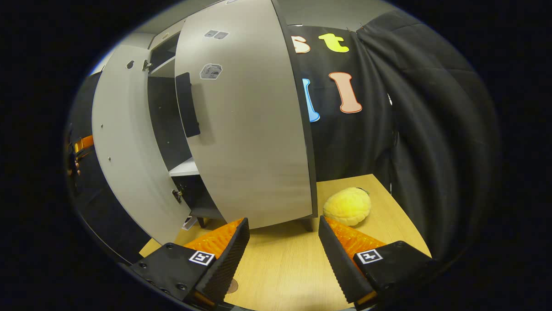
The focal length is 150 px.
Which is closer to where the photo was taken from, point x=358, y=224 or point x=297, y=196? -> Point x=297, y=196.
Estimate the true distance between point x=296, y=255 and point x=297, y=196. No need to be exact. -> 25cm.
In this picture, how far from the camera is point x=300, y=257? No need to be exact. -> 35cm.
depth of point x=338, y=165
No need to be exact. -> 80cm.
